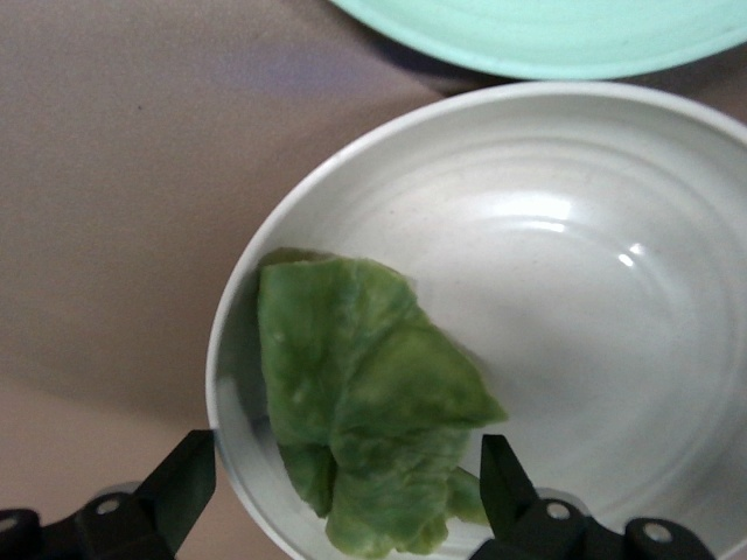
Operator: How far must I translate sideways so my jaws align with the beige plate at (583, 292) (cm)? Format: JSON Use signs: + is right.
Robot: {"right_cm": 7.7}
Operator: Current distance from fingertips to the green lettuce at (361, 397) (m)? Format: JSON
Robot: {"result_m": 0.043}
